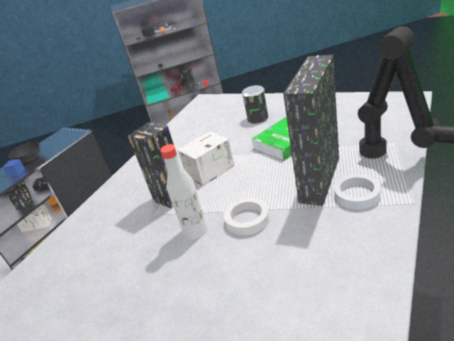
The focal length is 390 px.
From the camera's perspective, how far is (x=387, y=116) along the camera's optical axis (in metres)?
1.191

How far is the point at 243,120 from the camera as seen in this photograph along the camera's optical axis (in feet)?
4.501

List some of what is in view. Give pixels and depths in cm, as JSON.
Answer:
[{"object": "box", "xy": [313, 128], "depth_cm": 80.8}, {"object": "bottle", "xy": [184, 196], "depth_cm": 85.0}]

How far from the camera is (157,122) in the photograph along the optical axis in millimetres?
3202

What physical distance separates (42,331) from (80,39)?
3.544 m

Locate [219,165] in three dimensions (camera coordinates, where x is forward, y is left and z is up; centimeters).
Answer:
(109.9, 2.1, 1.3)

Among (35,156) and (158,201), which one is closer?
(158,201)

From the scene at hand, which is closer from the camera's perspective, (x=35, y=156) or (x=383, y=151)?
(x=383, y=151)

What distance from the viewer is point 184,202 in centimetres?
85.9

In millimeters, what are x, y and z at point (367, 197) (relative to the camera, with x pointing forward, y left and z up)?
(873, -310, -60)

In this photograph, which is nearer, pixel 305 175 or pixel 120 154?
pixel 305 175

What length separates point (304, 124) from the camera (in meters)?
0.810

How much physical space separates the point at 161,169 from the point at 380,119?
1.836 feet

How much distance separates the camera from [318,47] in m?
4.496

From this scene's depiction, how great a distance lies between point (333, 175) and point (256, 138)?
27.6 cm

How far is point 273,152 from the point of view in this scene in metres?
1.126

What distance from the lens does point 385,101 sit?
3.205 ft

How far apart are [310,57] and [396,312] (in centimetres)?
57.8
